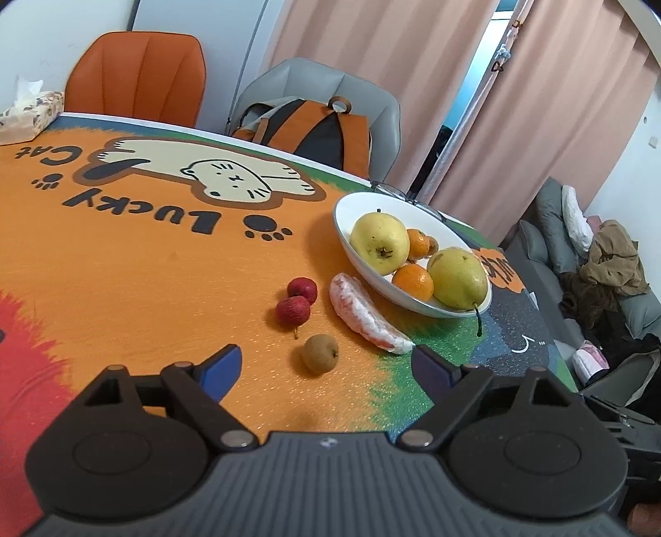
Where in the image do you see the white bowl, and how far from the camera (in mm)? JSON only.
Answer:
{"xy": [351, 243], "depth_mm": 289}

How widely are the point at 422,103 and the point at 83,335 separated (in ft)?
5.463

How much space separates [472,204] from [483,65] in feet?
2.880

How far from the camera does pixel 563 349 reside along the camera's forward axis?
0.965 meters

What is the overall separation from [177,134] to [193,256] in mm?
309

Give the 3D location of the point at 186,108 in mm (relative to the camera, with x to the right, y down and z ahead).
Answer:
(-450, -534, 800)

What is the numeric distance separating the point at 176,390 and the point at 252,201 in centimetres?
30.2

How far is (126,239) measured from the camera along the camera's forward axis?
9.21 inches

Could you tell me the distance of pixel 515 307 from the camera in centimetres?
41.0

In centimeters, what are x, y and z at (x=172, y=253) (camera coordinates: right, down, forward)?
(-13.6, -2.0, 24.5)

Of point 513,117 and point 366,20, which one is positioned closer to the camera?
point 366,20

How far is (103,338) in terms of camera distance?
16.6cm

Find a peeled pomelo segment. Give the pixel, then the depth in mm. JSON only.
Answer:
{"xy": [366, 314], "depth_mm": 245}

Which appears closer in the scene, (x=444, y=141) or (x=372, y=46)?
(x=372, y=46)

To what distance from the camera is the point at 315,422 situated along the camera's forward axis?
18.6 centimetres

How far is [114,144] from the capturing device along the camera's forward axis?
343mm

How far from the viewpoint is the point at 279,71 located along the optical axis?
28.94 inches

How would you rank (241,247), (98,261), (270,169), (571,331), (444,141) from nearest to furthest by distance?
(98,261)
(241,247)
(270,169)
(571,331)
(444,141)

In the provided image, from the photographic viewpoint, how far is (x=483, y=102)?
1.293 metres

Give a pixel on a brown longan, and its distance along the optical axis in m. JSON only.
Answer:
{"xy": [319, 353], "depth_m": 0.204}
